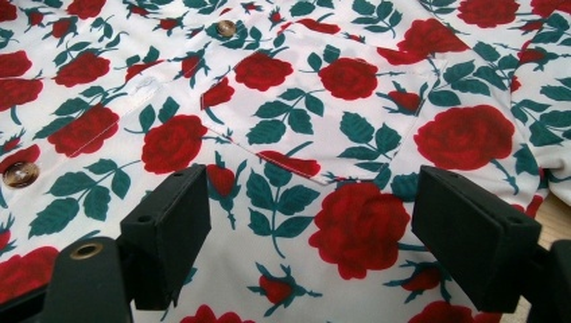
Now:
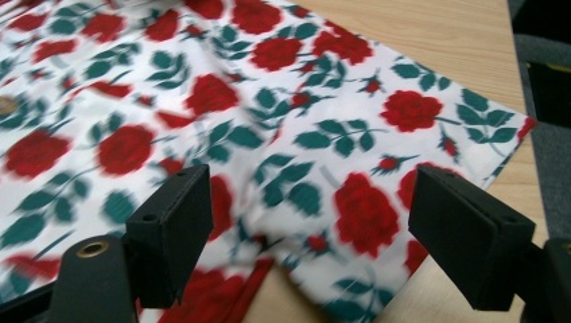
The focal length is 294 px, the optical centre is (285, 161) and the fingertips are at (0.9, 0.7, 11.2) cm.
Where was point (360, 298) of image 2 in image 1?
out of view
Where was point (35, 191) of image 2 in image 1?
[271, 100]
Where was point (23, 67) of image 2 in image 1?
[237, 1]
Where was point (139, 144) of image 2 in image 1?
[362, 75]
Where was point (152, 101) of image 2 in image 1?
[365, 40]
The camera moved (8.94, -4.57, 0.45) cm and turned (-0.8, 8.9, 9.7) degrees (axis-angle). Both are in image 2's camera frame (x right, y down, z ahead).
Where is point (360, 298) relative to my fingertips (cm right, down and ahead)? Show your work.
Match in image 1: out of view, so can't triangulate
Depth by eye: about 12.0 cm
Right of the camera = (x - centre x) * depth / focal length = (360 - 285) * 12.0 / 294 = 3.1 cm
Down from the camera = (y - centre y) * depth / focal length = (298 - 161) * 12.0 / 294 = 5.6 cm
Offset = (right, down, depth) - fingertips = (3.1, 5.6, 12.0) - (0.9, 0.7, 11.2) = (2.2, 4.9, 0.8) cm
Between the fingers? no
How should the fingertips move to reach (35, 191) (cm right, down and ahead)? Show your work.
Match in image 1: (271, 100)
Lens distortion: small
With the camera's turn undone = (271, 100) rotated by (0.8, -8.9, -9.7) degrees = (214, 102)
Parallax in x = 214 - 35 = 179 px
Pixels from centre = 214 - 285 = -71 px
Depth = (focal length * move right - pixels from centre * move ahead) / parallax = (294 * 8.94 - (-71) * 0.45) / 179 = (2628.36 - (-31.95)) / 179 = 2660.31 / 179 = 14.9 cm
Right of the camera: about -12.8 cm
Down from the camera: about 1.6 cm
Offset = (right, down, depth) - fingertips = (-12.8, 1.6, 14.9) - (0.9, 0.7, 11.2) = (-13.7, 0.9, 3.7) cm
Between the fingers? no
